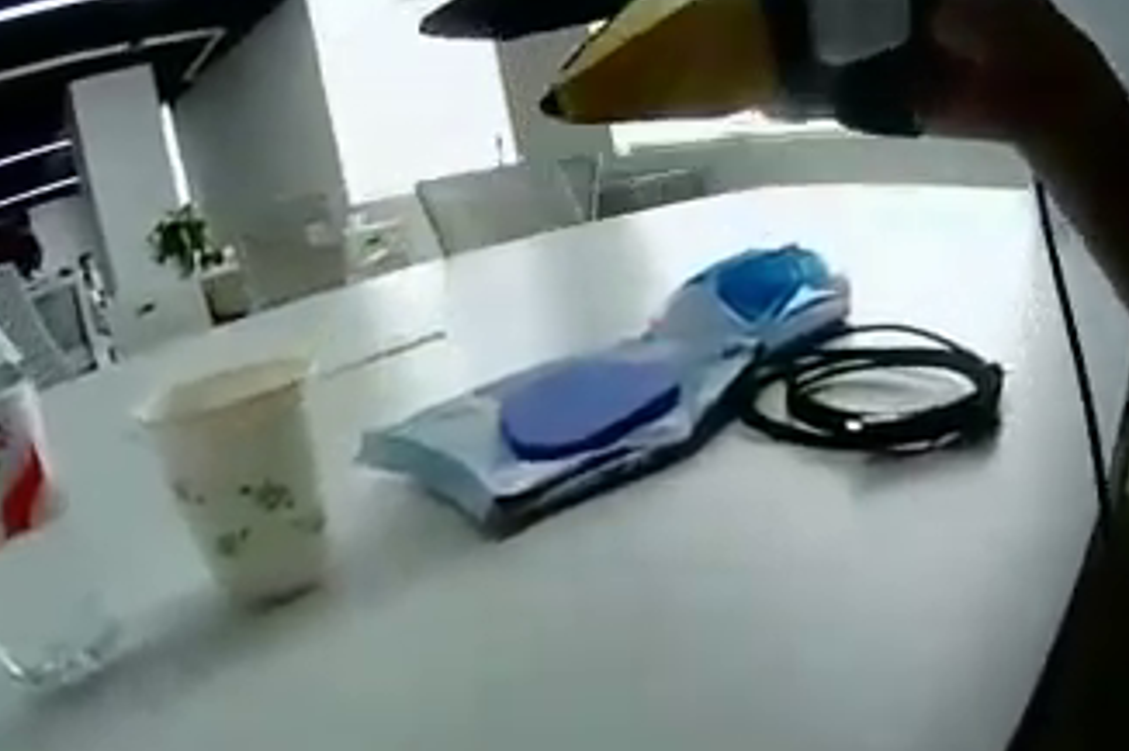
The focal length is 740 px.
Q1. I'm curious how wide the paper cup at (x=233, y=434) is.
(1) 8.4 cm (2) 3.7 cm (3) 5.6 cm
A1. (3) 5.6 cm

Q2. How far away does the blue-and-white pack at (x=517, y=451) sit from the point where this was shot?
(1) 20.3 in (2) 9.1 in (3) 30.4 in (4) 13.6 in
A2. (4) 13.6 in

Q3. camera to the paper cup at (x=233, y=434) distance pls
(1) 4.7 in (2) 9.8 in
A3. (2) 9.8 in

